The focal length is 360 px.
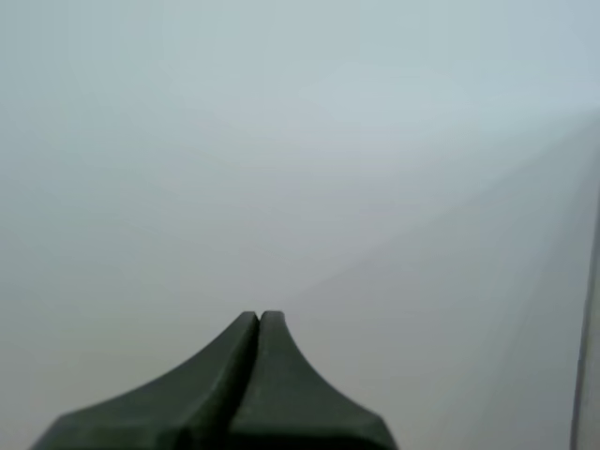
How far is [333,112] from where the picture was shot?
493mm

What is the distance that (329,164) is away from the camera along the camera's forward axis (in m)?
0.48

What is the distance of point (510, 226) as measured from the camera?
1.608 ft

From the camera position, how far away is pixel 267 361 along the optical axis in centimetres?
8.1

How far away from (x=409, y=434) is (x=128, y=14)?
68.0 centimetres

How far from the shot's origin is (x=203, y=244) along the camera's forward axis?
47.2 cm

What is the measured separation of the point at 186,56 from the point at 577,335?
0.65 meters

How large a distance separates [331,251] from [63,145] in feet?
1.24

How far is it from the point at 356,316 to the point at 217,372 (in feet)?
1.39

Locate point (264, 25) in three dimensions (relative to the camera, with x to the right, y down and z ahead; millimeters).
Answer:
(-52, -283, 502)

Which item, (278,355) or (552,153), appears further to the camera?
(552,153)

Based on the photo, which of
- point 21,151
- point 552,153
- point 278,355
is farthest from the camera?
point 552,153

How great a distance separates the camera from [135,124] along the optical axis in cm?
47.6

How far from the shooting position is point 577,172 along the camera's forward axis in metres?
0.50

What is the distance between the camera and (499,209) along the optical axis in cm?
49.0

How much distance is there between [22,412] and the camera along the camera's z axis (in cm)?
45.5

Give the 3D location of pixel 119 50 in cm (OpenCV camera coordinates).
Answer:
(-24.6, -24.1, 48.5)

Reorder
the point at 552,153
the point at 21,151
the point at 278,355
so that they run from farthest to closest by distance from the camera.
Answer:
the point at 552,153, the point at 21,151, the point at 278,355

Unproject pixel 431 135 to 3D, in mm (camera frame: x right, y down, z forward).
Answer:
(176, -127, 493)

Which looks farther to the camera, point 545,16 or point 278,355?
point 545,16

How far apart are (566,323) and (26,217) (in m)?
0.73

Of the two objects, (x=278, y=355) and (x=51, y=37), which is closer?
(x=278, y=355)

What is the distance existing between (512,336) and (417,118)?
0.32 meters
